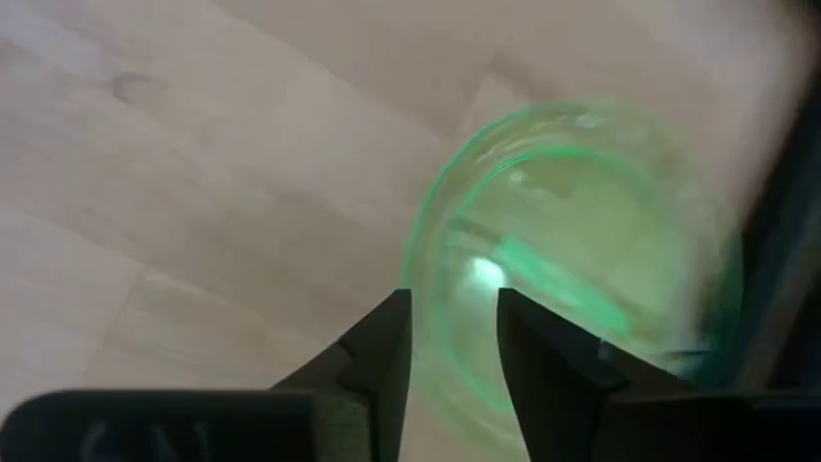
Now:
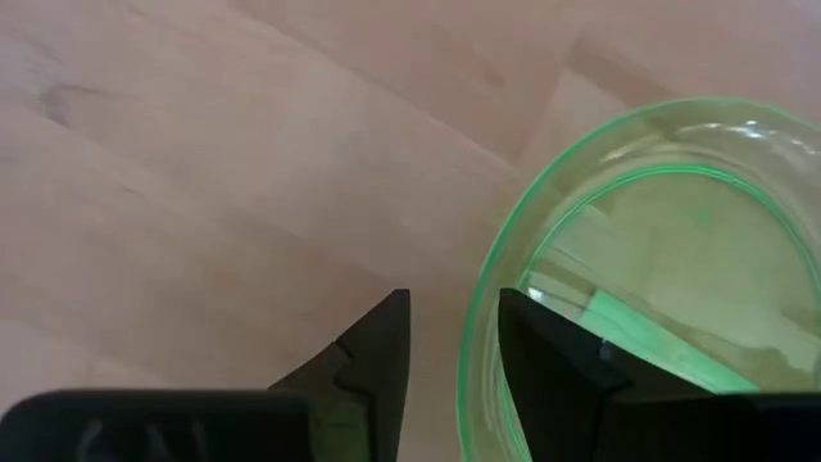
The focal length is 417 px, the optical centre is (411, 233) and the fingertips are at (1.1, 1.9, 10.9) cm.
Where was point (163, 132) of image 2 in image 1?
[198, 111]
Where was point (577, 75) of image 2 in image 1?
[494, 79]
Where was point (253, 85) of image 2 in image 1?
[263, 81]
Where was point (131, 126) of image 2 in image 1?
[175, 106]
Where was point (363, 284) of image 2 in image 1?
[342, 225]
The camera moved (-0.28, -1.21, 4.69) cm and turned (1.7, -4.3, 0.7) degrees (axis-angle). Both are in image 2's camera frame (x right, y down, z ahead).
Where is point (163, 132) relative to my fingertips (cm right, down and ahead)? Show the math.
Match in image 1: (198, 111)
Lens distortion: small
Corrected for the turn = (198, 111) rotated by (-1.7, 4.3, -0.7) degrees = (236, 131)
Disparity in x = 236 - 163 = 73 px
Pixels from centre = 236 - 411 = -175 px
Depth = (focal length × move right - pixels from centre × move ahead) / disparity = (417 × (-0.28) - (-175) × 4.69) / 73 = (-116.76 - (-820.75)) / 73 = 703.99 / 73 = 9.6 cm
Right of the camera = (x - centre x) × depth / focal length = (163 - 411) × 9.6 / 417 = -5.7 cm
Down from the camera = (y - centre y) × depth / focal length = (132 - 233) × 9.6 / 417 = -2.3 cm
From the fingertips = (right, down, depth) - fingertips = (-5.7, -2.3, 9.6) - (1.1, 1.9, 10.9) = (-6.8, -4.2, -1.3) cm
Between the fingers? no
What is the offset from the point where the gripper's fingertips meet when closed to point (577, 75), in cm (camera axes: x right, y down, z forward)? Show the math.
Match in image 1: (494, 79)
Lens distortion: small
Corrected for the turn = (494, 79) rotated by (-1.7, 4.3, -0.7) degrees = (524, 89)
Disparity in x = 524 - 577 = -53 px
Pixels from centre = 524 - 411 = 113 px
Depth = (focal length × move right - pixels from centre × move ahead) / disparity = (417 × (-0.28) - 113 × 4.69) / (-53) = (-116.76 - 529.97) / (-53) = -646.73 / (-53) = 12.2 cm
Right of the camera = (x - centre x) × depth / focal length = (577 - 411) × 12.2 / 417 = 4.9 cm
Down from the camera = (y - centre y) × depth / focal length = (75 - 233) × 12.2 / 417 = -4.6 cm
From the fingertips = (right, down, depth) - fingertips = (4.9, -4.6, 12.2) - (1.1, 1.9, 10.9) = (3.8, -6.5, 1.3) cm
Between the fingers? no
